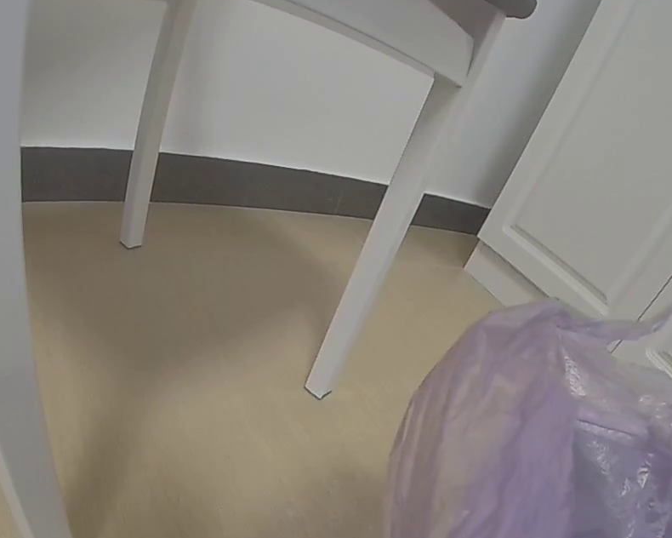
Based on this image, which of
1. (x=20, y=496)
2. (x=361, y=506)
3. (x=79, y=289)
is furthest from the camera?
(x=79, y=289)

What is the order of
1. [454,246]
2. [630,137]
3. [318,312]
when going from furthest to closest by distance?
[454,246] > [630,137] > [318,312]

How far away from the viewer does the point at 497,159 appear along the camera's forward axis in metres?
1.21

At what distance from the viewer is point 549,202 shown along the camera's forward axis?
2.806ft

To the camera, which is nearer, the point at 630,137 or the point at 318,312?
the point at 318,312

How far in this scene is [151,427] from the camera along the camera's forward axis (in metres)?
0.38

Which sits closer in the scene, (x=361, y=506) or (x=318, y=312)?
(x=361, y=506)

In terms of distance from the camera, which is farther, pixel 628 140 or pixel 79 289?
pixel 628 140

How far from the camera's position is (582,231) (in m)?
0.80

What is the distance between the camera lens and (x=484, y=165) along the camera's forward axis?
1198 mm

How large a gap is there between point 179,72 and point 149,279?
36.0 cm

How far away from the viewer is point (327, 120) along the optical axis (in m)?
0.90

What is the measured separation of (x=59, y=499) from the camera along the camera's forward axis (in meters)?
0.18

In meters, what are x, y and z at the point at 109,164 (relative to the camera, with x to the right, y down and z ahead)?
(-0.376, -0.190, 0.708)

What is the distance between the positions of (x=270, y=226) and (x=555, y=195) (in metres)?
0.56

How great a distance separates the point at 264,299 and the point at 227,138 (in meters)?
0.35

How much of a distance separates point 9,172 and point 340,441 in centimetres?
40.7

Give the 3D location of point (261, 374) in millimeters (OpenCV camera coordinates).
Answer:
(-86, 120, 493)

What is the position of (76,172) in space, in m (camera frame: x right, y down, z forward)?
(-0.422, -0.177, 0.678)

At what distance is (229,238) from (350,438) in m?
0.43

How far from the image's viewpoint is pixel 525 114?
45.58 inches

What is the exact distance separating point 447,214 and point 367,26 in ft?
3.45

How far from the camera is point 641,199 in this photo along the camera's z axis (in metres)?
0.70
